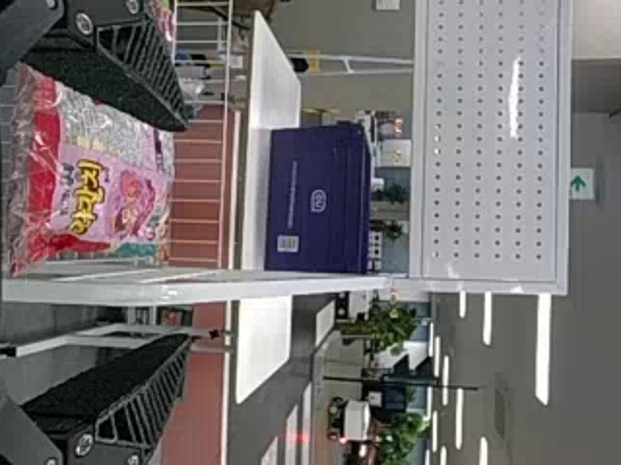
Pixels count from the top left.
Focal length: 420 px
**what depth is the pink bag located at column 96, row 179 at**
0.39 m.

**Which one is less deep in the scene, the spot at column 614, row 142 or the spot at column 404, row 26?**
The spot at column 404, row 26.

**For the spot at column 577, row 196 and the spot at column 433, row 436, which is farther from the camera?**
The spot at column 433, row 436.

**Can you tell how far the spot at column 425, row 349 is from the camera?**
8.25 m.

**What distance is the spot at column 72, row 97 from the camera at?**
0.38 m.

